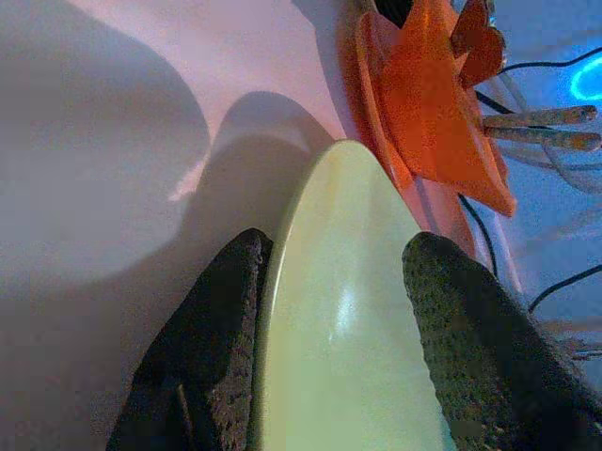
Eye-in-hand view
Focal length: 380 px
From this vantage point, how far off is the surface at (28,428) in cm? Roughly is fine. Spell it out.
Six centimetres

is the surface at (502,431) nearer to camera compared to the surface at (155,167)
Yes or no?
Yes

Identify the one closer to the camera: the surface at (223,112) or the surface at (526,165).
The surface at (223,112)

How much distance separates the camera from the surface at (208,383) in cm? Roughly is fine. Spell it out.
Six centimetres

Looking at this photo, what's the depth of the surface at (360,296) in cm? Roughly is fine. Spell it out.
Seventeen centimetres

